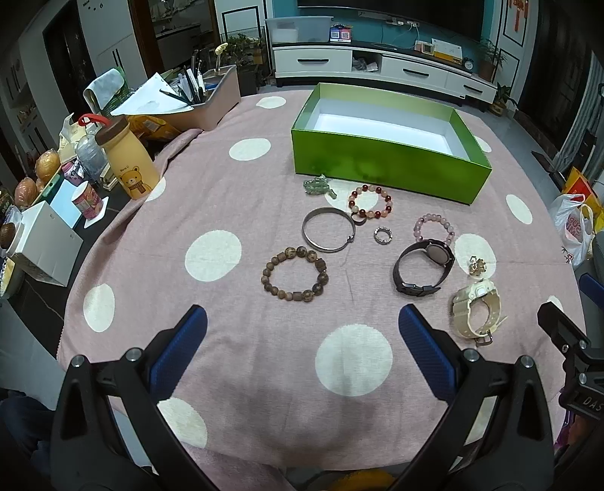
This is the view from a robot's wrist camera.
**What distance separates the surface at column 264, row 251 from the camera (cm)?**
25.6 cm

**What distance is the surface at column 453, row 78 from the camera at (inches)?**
50.6 in

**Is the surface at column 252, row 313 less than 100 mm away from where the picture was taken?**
nope

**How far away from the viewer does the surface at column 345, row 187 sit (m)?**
0.307 m

